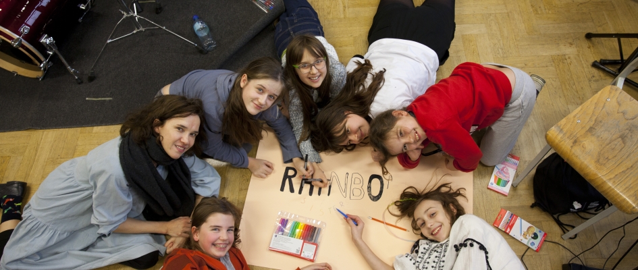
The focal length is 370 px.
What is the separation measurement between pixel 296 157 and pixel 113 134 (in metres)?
1.05

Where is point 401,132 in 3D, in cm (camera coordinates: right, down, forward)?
(32, -1, 145)

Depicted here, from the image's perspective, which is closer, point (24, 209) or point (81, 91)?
point (24, 209)

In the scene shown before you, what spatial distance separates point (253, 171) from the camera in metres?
1.84

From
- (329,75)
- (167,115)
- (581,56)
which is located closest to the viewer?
(167,115)

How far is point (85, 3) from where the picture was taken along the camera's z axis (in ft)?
7.58

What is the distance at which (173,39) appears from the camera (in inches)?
93.3

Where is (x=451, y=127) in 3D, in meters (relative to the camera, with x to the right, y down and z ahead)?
(0.50, -0.03, 1.42)

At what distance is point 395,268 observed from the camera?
1579 millimetres

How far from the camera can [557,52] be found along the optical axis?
2.15 meters

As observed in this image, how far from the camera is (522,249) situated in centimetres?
166

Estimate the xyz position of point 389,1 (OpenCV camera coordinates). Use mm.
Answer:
(403, -765, 2148)

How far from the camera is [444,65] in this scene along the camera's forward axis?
2150mm

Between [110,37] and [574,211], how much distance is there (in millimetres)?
2709

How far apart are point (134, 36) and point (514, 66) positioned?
2.32 metres

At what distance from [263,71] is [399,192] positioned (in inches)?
33.3

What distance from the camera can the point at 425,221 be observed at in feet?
5.09

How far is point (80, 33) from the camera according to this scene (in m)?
2.44

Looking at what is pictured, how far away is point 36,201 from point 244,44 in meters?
1.30

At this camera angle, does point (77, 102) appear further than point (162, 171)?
Yes

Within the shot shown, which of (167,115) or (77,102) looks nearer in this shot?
(167,115)

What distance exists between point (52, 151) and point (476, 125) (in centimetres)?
219

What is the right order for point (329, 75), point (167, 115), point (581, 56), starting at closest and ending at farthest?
point (167, 115) < point (329, 75) < point (581, 56)
